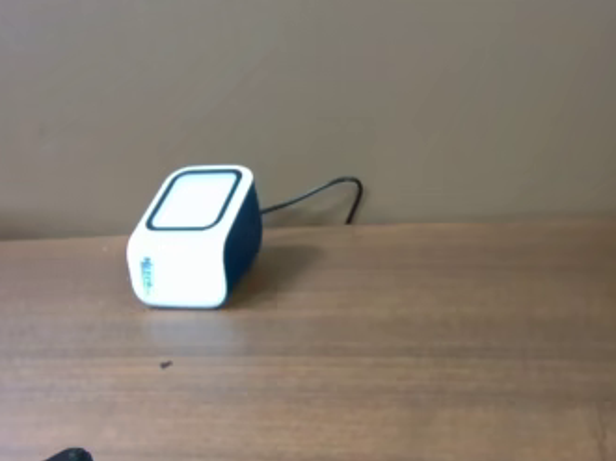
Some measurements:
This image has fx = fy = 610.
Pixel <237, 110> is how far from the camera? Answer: around 62.7 cm
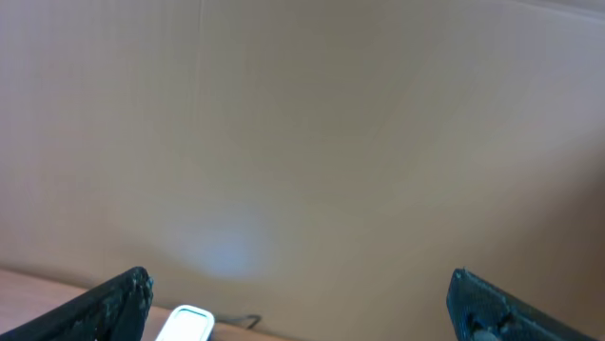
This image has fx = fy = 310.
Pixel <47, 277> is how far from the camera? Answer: around 72.9 cm
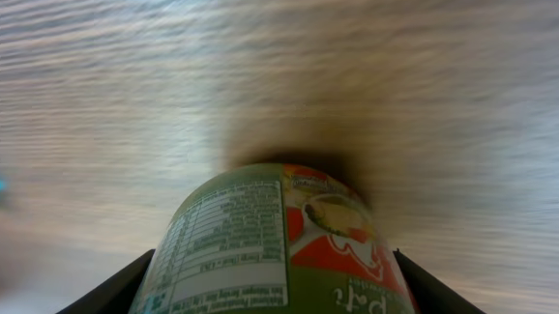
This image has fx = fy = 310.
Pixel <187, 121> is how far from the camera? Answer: around 9.6 cm
